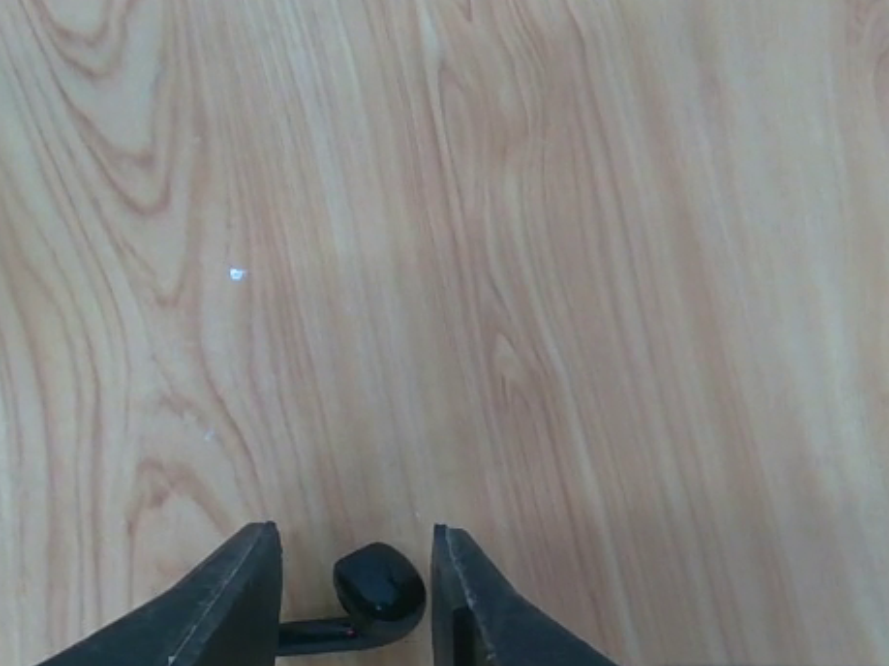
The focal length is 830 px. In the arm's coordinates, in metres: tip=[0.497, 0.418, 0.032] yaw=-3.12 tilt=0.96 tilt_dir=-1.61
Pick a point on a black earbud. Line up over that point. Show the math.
Black earbud: pixel (374, 579)
Going straight down, the gripper lands at: (346, 548)
Error right in the picture ≈ 0.006 m
Error up in the picture ≈ -0.005 m
Picture right, in the arm's axes = (cos(yaw), sin(yaw)) = (cos(-3.12), sin(-3.12)) = (-1.000, -0.022)
Picture up, in the arm's axes = (-sin(yaw), cos(yaw)) = (0.022, -1.000)
Move = error right × picture right + error up × picture up = 0.006 × (-1.000, -0.022) + (-0.005) × (0.022, -1.000) = (-0.006, 0.005) m
New position = tip + move = (0.497, 0.418) + (-0.006, 0.005) = (0.491, 0.423) m
Length of the move = √((-0.006)² + 0.005²) = 0.008 m
Lined up already (within 0.02 m)? 0.008 < 0.02, so yes
